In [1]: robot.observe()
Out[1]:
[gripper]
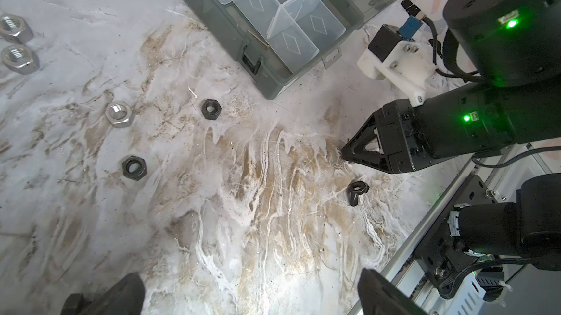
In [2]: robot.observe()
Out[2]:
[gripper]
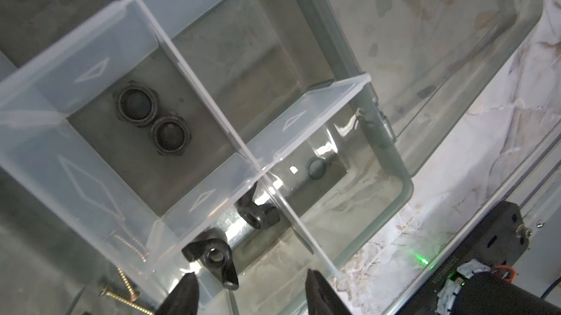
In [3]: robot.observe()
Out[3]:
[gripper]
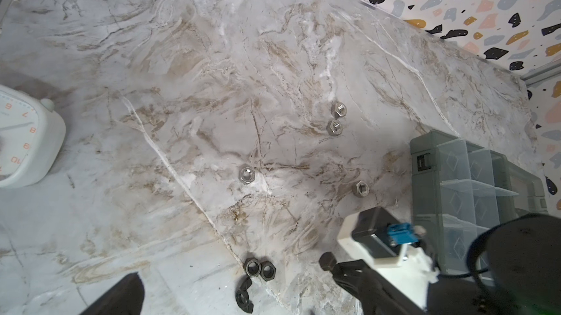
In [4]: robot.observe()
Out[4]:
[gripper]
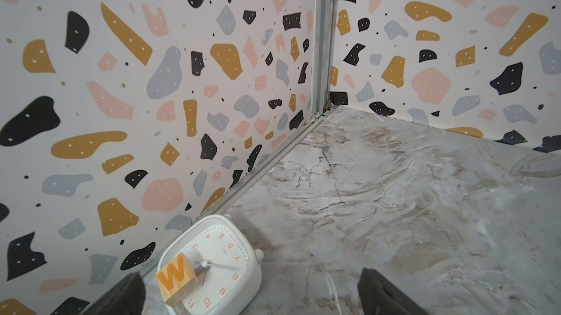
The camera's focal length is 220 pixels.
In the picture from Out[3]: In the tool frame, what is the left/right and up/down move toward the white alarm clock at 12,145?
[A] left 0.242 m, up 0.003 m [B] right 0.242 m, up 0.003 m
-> A
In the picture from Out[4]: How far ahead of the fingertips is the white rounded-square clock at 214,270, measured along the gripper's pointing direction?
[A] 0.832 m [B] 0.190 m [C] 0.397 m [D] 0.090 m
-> D
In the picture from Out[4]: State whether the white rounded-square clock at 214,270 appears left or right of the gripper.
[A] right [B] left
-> B
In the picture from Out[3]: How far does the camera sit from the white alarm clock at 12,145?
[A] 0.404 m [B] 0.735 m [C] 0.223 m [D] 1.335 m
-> C
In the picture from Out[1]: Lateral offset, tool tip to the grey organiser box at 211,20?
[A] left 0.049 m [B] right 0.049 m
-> A
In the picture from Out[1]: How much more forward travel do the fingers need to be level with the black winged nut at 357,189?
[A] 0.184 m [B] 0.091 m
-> A
